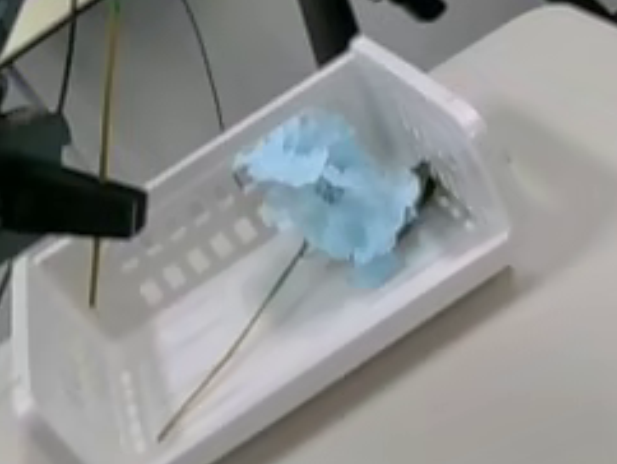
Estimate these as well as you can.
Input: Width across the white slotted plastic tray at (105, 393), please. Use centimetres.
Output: 35.8 centimetres
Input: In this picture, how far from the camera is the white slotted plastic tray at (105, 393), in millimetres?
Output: 791 millimetres
